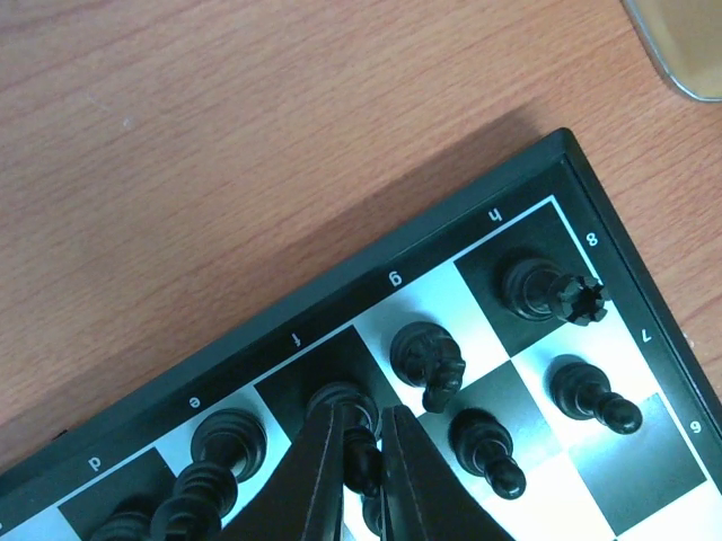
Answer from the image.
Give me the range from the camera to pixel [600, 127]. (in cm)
13.4 centimeters
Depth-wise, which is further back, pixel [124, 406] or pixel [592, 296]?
pixel [124, 406]
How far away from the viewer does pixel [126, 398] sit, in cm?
11.8 centimeters
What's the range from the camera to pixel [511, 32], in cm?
13.1 centimeters
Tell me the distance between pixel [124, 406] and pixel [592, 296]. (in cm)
12.0 centimeters
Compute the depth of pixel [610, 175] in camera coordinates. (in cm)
13.5 centimeters
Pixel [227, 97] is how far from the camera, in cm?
12.9 centimeters
